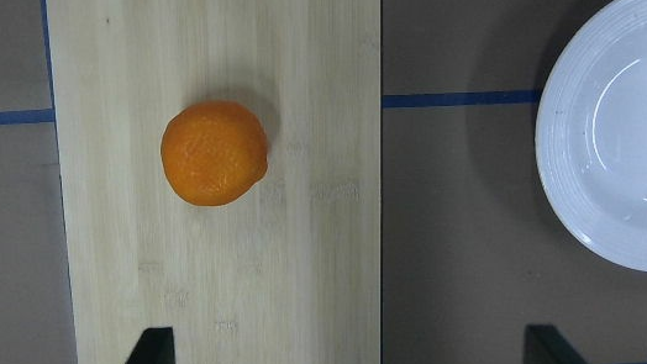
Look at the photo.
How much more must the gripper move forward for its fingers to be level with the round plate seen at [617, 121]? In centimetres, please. 29.1 centimeters
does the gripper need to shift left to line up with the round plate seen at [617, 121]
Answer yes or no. no
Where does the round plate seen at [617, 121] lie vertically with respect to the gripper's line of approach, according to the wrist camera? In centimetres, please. up: 3.9 centimeters
